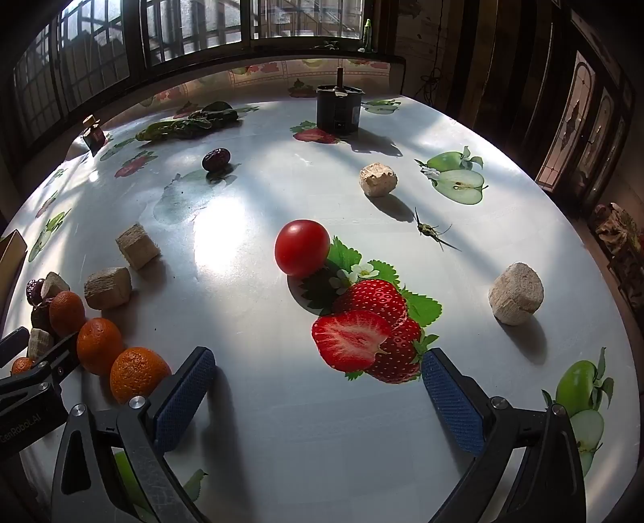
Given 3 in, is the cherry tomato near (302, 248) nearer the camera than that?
No.
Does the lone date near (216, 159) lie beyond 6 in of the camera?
Yes.
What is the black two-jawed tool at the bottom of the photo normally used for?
Gripping and picking things up
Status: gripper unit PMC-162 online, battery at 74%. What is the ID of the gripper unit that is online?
The gripper unit's ID is PMC-162.
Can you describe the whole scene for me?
A gripper is held over a table with a shiny, pale covering printed with fruit pictures. A red tomato, some orange fruits, pale chunks, dark leaves and a few small containers are spread across it. Windows line the far side of the room, and sunlight casts shadows over the table.
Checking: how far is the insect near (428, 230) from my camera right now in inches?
6.6
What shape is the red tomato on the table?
The tomato is round, almost like a ball.
